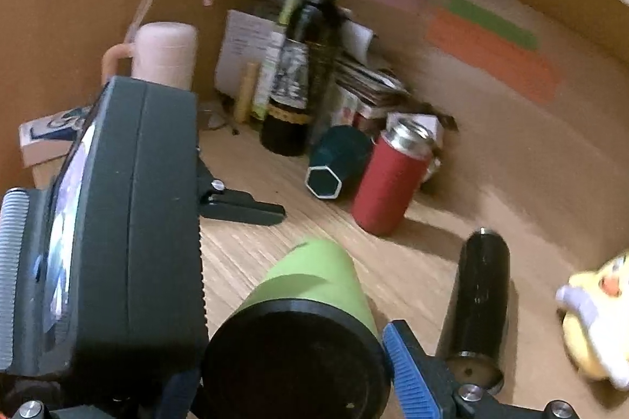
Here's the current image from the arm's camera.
**What does the red flask located at (400, 162) measure across in mm? Just the number.**
58

**At what distance from the camera does the red flask located at (400, 162) appear in mm? Just the number.**
313

